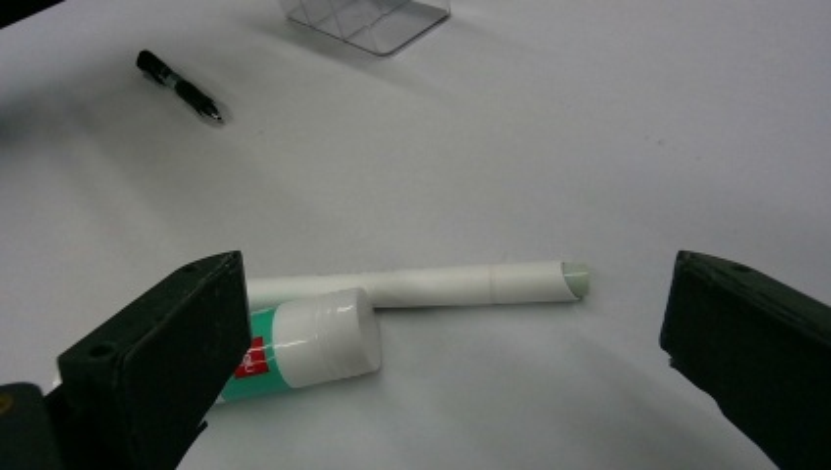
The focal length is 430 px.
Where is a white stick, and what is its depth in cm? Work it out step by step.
Pixel: (551, 281)
Endpoints: (417, 271), (418, 306)
Size in pixels = sqrt((418 - 417)**2 + (306 - 271)**2) = 35 px
Real size ~ 1.2 cm
Depth = focal length * real size / size in pixels = 430 * 1.2 / 35 = 14.7 cm
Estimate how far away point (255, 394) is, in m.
0.125
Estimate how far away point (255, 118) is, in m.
0.243
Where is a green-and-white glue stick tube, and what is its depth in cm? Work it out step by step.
Pixel: (316, 341)
Endpoints: (285, 304), (302, 386)
Size in pixels = sqrt((302 - 285)**2 + (386 - 304)**2) = 84 px
Real size ~ 2.4 cm
Depth = focal length * real size / size in pixels = 430 * 2.4 / 84 = 12.3 cm
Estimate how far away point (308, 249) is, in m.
0.172
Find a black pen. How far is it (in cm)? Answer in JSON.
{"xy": [147, 63], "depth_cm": 29.9}
